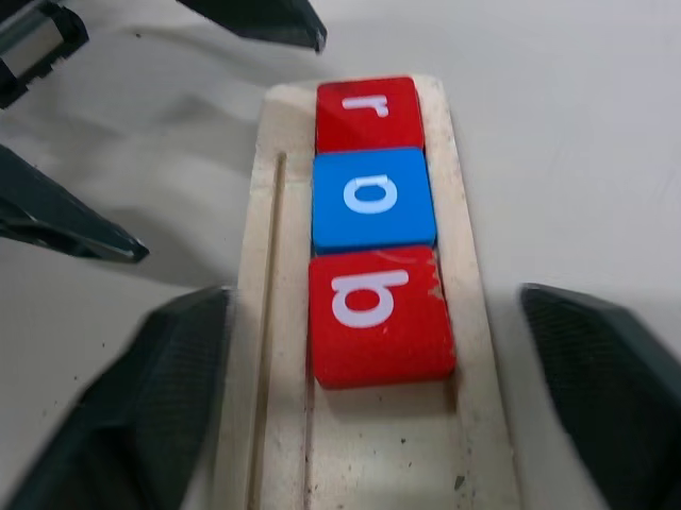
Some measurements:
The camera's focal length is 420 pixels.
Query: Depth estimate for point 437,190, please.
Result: 11.9 cm
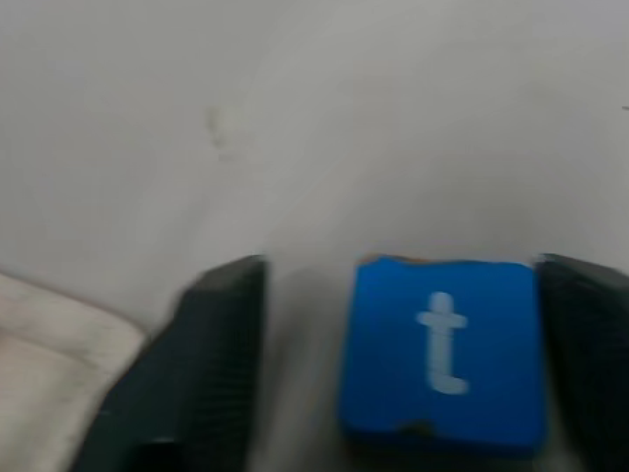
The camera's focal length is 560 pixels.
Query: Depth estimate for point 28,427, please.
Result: 9.9 cm
